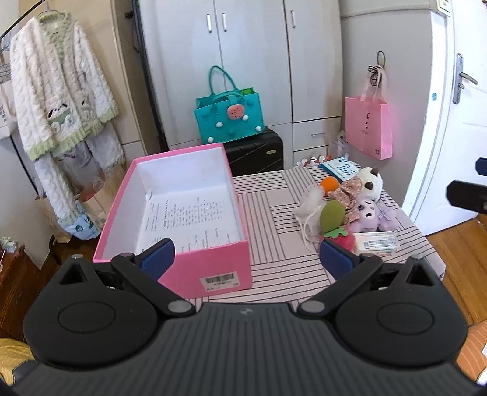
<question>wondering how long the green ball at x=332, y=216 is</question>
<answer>2.3 in</answer>
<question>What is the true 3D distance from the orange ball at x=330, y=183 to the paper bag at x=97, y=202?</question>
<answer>40.6 in</answer>
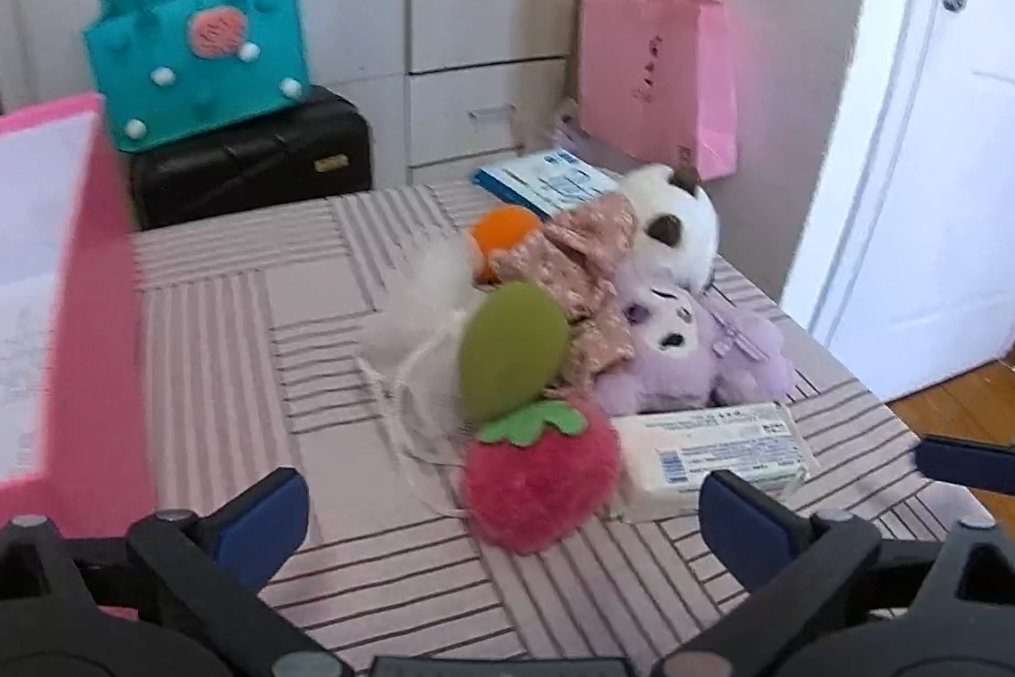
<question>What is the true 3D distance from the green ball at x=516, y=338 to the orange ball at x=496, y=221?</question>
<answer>5.2 in</answer>
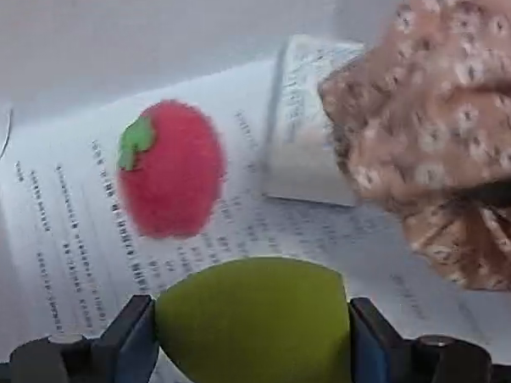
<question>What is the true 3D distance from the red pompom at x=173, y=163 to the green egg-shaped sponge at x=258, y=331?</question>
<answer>4.8 in</answer>
